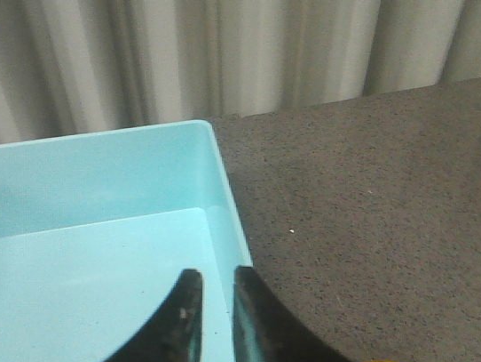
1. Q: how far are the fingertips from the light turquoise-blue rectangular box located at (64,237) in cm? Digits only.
33.5
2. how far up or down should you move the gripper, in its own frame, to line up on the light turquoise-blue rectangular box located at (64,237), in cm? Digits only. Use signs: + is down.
11.2
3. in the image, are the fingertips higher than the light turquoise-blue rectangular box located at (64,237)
no
